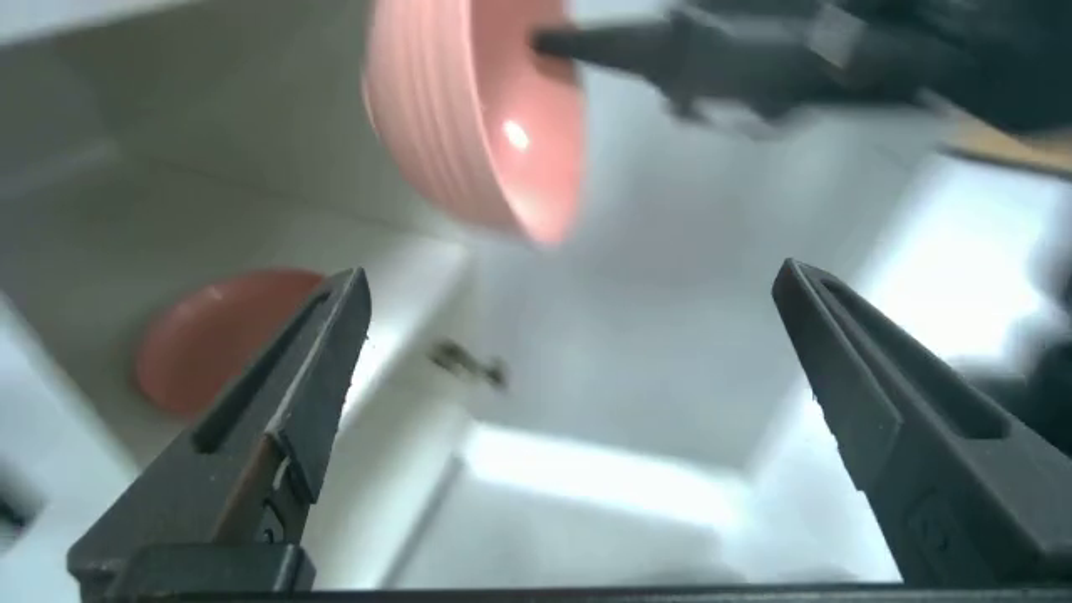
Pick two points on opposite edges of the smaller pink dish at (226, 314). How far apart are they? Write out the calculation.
True span ≈ 16.3 cm
Endpoints: (148, 398), (270, 269)
Span in the image = √((270 - 148)² + (398 - 269)²) = 178 px
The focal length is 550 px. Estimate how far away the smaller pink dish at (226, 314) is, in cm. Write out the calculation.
Depth = focal length · true span / span in the image = 550 · 16.3 / 178 = 50.4 cm
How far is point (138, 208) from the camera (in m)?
0.64
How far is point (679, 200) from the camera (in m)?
0.53
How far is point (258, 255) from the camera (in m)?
0.60
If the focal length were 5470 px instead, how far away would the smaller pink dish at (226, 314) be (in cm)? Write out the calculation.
Depth = focal length · true span / span in the image = 5470 · 16.3 / 178 = 500.9 cm
